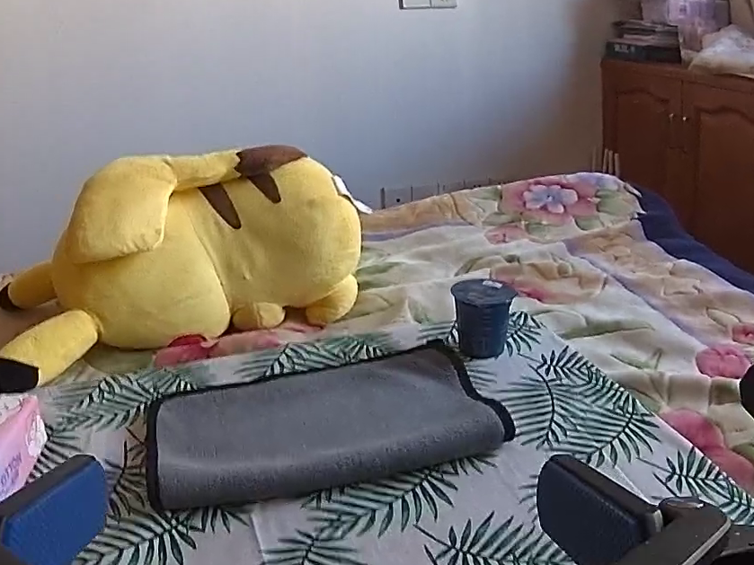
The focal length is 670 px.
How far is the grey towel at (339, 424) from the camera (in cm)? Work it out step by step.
Physical size ≈ 29.0 cm
Edges: (146, 464), (479, 396)
Size in the image = sqrt((479 - 146)^2 + (464 - 396)^2) = 340 px
Distance = focal length * physical size / size in the image = 670 * 29.0 / 340 = 57.1 cm
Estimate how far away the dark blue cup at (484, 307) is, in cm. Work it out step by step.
Physical size ≈ 8.3 cm
Edges: (484, 278), (484, 358)
Size in the image = 358 - 278 = 80 px
Distance = focal length * physical size / size in the image = 670 * 8.3 / 80 = 69.5 cm
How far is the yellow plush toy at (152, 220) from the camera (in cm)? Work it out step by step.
Physical size ≈ 22.2 cm
Edges: (138, 157), (178, 337)
Size in the image = sqrt((178 - 138)^2 + (337 - 157)^2) = 184 px
Distance = focal length * physical size / size in the image = 670 * 22.2 / 184 = 80.8 cm
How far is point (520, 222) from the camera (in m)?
1.094
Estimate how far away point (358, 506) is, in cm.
48.1
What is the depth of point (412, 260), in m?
0.989
